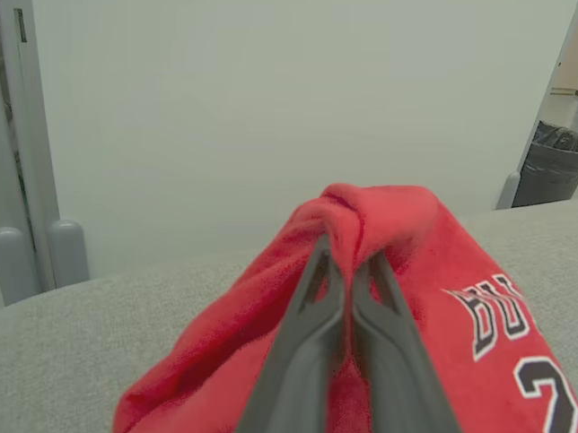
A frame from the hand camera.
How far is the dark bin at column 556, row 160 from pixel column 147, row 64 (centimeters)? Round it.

Looks like 93 cm.

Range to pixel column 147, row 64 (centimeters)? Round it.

Maybe 57 cm.

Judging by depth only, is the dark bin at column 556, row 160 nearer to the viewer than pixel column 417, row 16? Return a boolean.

False

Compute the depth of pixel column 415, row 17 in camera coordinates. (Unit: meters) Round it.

I'd estimate 0.69 m.

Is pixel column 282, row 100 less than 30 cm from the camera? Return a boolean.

False

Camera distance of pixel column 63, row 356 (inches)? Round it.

The depth is 11 in.

